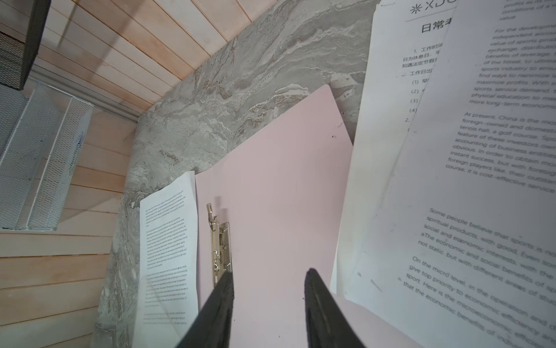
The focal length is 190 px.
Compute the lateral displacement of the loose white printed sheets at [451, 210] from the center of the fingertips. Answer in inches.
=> right by 5.9 in
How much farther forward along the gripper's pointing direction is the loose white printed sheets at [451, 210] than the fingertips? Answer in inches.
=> 2.4 in
